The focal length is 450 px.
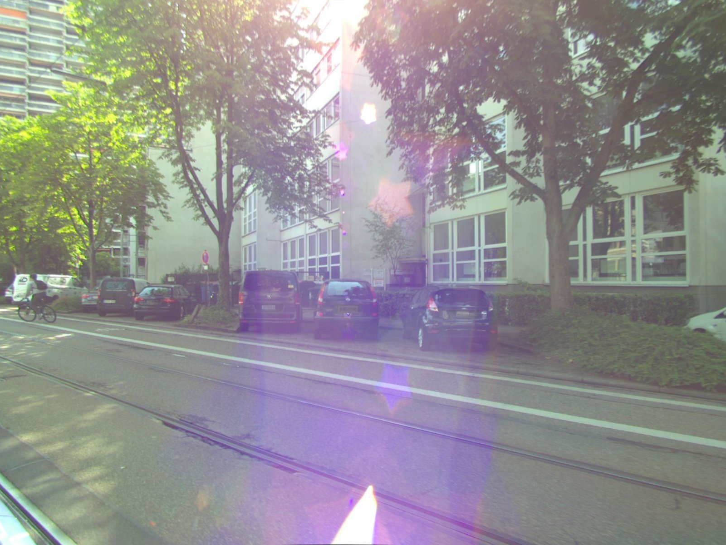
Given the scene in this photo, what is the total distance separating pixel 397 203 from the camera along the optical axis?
945 inches

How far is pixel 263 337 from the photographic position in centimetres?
1223

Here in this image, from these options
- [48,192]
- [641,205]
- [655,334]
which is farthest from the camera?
[48,192]

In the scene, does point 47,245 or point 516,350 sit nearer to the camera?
point 516,350

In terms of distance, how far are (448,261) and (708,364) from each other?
16262 millimetres

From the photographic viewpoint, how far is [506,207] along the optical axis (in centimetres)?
1793

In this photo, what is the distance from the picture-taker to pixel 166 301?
16.9 meters

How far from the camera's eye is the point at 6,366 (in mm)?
7716

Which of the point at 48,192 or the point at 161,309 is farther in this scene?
the point at 48,192

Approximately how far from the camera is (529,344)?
10464 mm

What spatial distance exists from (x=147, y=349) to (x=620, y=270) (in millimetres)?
14982

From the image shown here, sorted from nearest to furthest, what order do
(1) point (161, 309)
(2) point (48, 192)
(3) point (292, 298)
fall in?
(3) point (292, 298) → (1) point (161, 309) → (2) point (48, 192)

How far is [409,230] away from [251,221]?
14235 millimetres

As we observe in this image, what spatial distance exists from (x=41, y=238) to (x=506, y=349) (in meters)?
37.3

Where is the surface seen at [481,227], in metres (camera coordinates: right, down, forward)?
(4.95, -1.82, 19.27)

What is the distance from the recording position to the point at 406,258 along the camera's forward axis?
24141mm

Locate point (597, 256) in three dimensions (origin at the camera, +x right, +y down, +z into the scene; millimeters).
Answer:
(8247, -557, 16366)

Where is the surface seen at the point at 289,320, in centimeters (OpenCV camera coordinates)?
(-213, 136, 1307)

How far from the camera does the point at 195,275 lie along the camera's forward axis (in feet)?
98.3

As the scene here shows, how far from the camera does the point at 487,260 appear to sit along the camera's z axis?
18956 mm

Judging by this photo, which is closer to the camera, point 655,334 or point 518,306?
point 655,334

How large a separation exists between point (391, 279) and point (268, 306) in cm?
1143

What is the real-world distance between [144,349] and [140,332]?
4.00 metres
